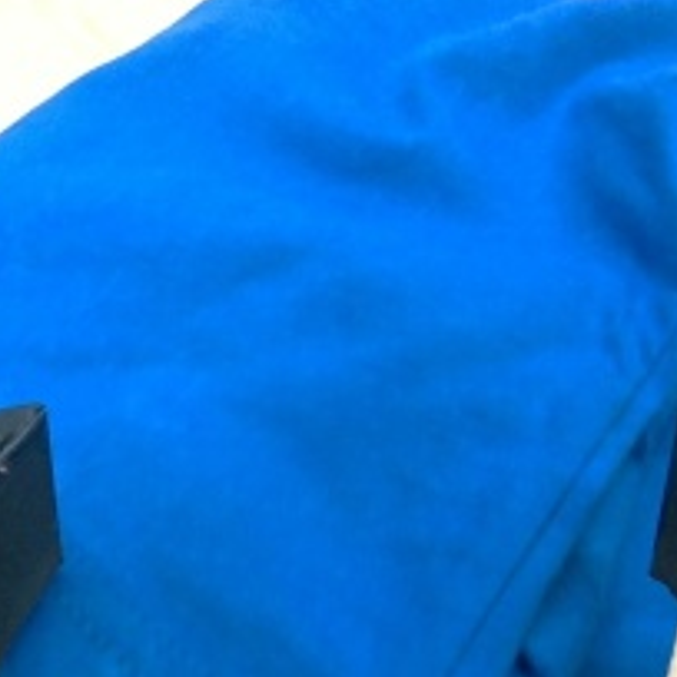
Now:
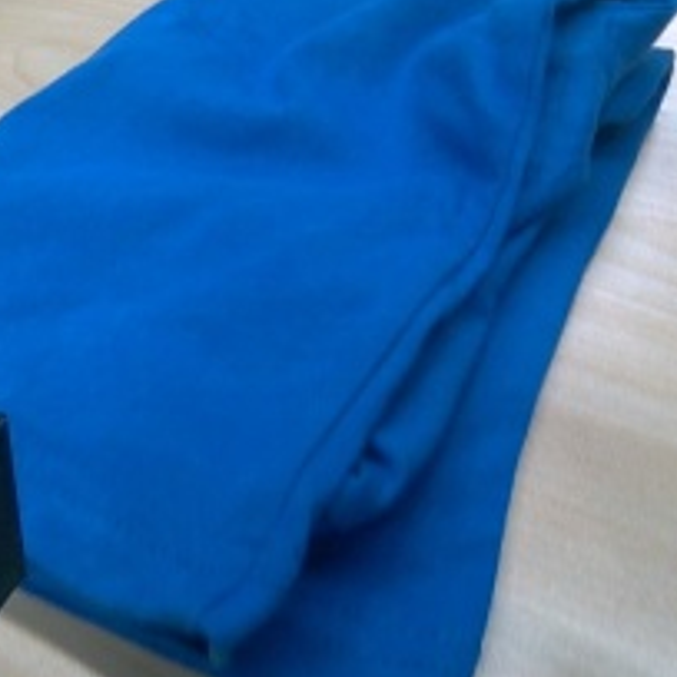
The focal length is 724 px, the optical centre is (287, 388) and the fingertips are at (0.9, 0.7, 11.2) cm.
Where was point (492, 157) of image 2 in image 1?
out of view
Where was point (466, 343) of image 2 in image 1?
[621, 507]
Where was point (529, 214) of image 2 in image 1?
out of view
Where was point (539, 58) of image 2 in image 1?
out of view
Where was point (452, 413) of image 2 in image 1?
[603, 609]
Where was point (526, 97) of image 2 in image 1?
out of view
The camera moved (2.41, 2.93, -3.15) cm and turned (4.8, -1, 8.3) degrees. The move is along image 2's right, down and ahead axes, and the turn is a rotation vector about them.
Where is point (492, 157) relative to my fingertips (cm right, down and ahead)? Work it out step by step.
Same point in image 1: out of view, so can't triangulate
Depth ≈ 16.2 cm
Right of the camera = (x − centre x) × depth / focal length = (492 − 287) × 16.2 / 724 = 4.6 cm
Down from the camera = (y − centre y) × depth / focal length = (157 − 388) × 16.2 / 724 = -5.2 cm
From the fingertips = (right, down, depth) − fingertips = (4.6, -5.2, 16.2) − (0.9, 0.7, 11.2) = (3.7, -5.9, 5.0) cm
If I closed now, would that point be between the fingertips? no
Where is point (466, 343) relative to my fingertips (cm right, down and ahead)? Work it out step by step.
Same point in image 1: (621, 507)
Lens distortion: small
With the camera's turn undone = (621, 507) rotated by (-4.8, 1, -8.3) degrees = (660, 519)
Parallax in x = 660 − 466 = 194 px
Pixels from centre = 660 − 287 = 373 px
Depth = (focal length × move right − pixels from centre × move ahead) / parallax = (724 × 2.41 − 373 × (-3.15)) / 194 = (1744.84 − (-1174.95)) / 194 = 2919.79 / 194 = 15.1 cm
Right of the camera = (x − centre x) × depth / focal length = (466 − 287) × 15.1 / 724 = 3.7 cm
Down from the camera = (y − centre y) × depth / focal length = (343 − 388) × 15.1 / 724 = -0.9 cm
From the fingertips = (right, down, depth) − fingertips = (3.7, -0.9, 15.1) − (0.9, 0.7, 11.2) = (2.8, -1.6, 3.9) cm
If I closed now, would that point be between the fingertips? no
